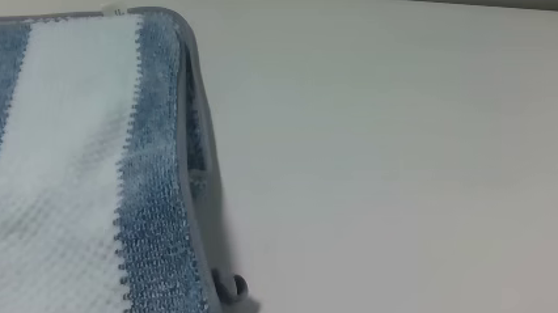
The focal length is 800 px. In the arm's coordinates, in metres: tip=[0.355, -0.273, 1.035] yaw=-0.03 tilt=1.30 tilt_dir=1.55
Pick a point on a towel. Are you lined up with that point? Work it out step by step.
Towel: at (59, 128)
Where the gripper would land if lowered straight down: below the image
Offset right in the image ~ -0.121 m
Offset up in the image ~ 0.312 m
Image right, in the arm's axes = (cos(yaw), sin(yaw)) = (cos(-0.03), sin(-0.03)) = (1.000, -0.030)
Image up, in the arm's axes = (-sin(yaw), cos(yaw)) = (0.030, 1.000)
Move = offset right * image right + offset up * image up = -0.121 * (1.000, -0.030) + 0.312 * (0.030, 1.000) = (-0.112, 0.316) m
Target = tip + move = (0.355, -0.273) + (-0.112, 0.316) = (0.243, 0.043) m
Length of the move = sqrt((-0.112)**2 + 0.316**2) = 0.335 m
Lined up (within 0.02 m)? 0.335 >= 0.02, so no
